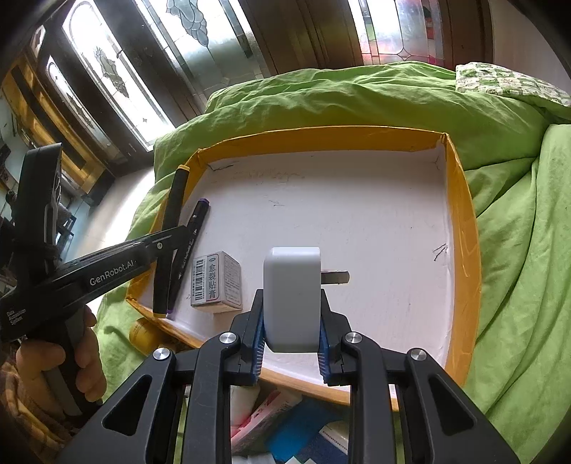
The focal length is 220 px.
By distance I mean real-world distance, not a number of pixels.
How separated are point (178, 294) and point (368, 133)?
264 mm

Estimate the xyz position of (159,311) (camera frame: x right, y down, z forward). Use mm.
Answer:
(-115, 63, 167)

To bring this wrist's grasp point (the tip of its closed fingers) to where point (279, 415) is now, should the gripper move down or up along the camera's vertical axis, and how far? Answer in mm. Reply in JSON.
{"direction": "down", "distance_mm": 97}

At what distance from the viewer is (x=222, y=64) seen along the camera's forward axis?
2.561 feet

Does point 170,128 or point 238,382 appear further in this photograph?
point 170,128

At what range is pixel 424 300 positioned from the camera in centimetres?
14.2

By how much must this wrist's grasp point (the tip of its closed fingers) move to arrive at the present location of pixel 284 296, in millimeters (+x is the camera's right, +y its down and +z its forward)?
(-2, -14, -40)

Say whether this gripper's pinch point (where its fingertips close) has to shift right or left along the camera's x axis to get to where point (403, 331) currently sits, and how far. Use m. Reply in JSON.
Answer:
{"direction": "right", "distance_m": 0.086}

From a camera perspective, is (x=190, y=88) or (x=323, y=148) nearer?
(x=323, y=148)

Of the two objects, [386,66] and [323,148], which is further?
[386,66]

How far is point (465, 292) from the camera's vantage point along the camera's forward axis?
111 millimetres

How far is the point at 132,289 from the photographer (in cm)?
20.3

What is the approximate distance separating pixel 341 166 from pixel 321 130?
4.4 centimetres

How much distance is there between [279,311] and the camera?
88 millimetres

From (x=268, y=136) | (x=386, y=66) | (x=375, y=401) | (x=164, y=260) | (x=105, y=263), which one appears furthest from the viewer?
(x=386, y=66)

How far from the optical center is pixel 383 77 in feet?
0.827

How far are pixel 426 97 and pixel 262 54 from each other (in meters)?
0.890

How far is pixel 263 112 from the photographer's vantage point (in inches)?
10.37

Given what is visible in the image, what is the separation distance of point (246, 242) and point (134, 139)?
1.903 m

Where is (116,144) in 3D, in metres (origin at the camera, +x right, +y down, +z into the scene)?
(-1.609, -0.911, 1.445)

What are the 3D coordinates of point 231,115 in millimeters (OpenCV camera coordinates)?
(-84, -189, 284)

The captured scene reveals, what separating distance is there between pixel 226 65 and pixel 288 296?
3.806 ft

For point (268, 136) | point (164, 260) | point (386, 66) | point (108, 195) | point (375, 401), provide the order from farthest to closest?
1. point (108, 195)
2. point (386, 66)
3. point (268, 136)
4. point (164, 260)
5. point (375, 401)

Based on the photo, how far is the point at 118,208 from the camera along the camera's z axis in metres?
1.515

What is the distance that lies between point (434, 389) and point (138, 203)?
1819 mm

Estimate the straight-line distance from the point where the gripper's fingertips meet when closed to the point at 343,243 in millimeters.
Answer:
83

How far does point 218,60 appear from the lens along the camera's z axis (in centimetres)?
76.1
